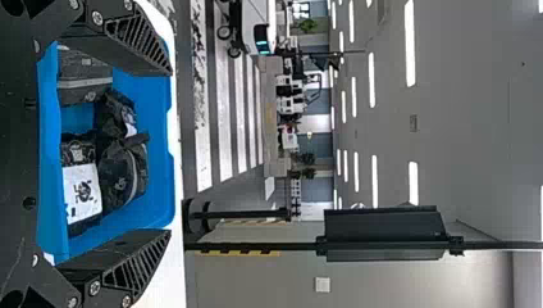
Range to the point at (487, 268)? Somewhere near 88.7 inches.
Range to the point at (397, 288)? Somewhere near 92.2 inches.
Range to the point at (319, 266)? Somewhere near 95.2 inches.
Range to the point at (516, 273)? Somewhere near 87.2 inches.
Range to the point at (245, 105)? Somewhere near 190.9 inches.
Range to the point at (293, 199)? Somewhere near 390.0 inches.
